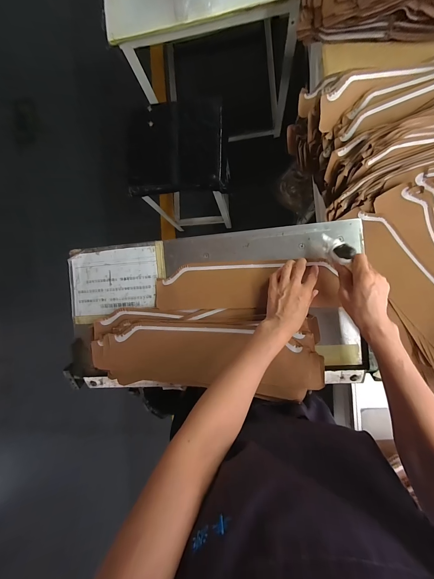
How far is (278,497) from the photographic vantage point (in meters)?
0.23

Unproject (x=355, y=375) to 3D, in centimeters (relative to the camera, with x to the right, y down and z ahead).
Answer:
(26.6, 16.5, 45.2)

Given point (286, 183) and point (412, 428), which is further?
point (286, 183)

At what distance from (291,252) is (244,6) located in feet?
2.76

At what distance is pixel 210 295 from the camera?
1.601 ft

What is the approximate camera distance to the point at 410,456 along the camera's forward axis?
1.049 feet

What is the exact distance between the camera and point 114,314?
1.655 feet

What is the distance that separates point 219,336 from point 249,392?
0.487ft

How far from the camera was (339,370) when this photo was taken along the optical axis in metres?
0.46

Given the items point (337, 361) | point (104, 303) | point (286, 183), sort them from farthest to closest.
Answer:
point (286, 183) → point (104, 303) → point (337, 361)

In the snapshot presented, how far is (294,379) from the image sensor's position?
450mm

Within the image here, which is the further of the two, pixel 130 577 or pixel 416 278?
pixel 416 278

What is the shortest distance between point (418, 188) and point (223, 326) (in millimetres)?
494

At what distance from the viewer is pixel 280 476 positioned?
0.832 ft

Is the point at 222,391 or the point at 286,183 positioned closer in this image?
the point at 222,391

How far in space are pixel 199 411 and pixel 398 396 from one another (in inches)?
11.14

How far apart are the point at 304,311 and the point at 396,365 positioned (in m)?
0.15

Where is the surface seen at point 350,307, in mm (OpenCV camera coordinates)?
(214, 29, 377)

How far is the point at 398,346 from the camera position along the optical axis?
0.34 meters

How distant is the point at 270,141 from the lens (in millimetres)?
1214

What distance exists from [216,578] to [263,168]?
56.55 inches

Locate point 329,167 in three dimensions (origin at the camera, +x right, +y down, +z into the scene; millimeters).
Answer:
(250, -272, 524)

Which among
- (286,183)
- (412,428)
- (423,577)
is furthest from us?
(286,183)
